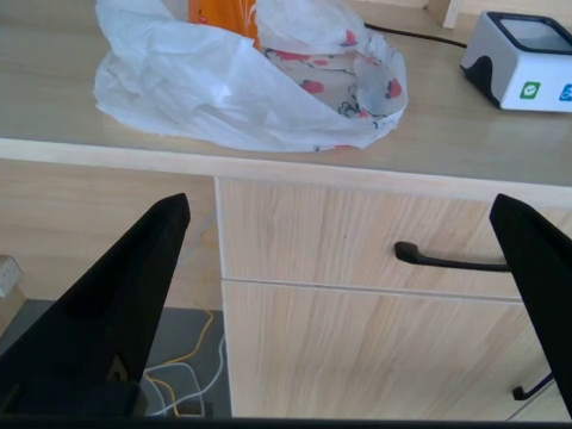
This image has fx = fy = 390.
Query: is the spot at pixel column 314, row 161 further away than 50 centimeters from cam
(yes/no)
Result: No.
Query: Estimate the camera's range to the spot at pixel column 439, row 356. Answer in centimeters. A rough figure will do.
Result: Around 48 centimeters.
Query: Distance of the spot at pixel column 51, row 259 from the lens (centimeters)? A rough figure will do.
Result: Around 112 centimeters.
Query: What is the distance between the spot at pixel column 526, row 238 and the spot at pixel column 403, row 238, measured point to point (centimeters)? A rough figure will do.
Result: Around 25 centimeters.
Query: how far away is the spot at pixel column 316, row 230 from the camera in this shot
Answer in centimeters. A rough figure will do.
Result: Around 35 centimeters.
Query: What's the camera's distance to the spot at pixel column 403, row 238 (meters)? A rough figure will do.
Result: Around 0.35 meters.
